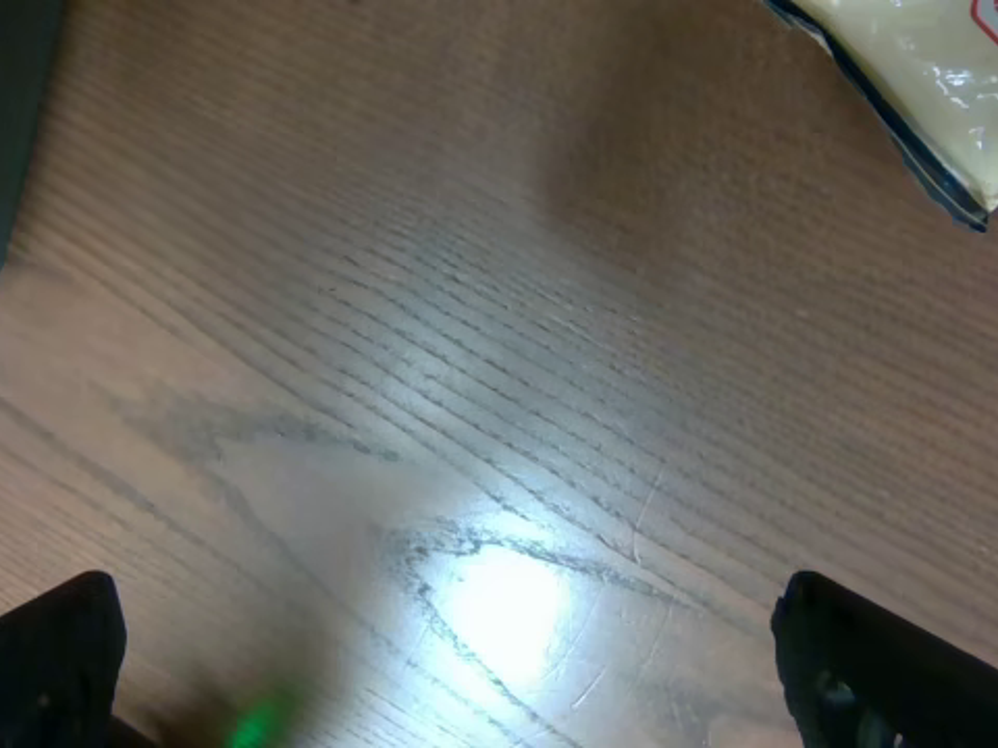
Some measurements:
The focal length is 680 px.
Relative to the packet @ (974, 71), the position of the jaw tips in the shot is lower.
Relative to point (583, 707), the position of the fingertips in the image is higher.
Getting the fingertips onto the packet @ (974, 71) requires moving 10.5 centimetres right, 6.8 centimetres up and 7.4 centimetres forward.
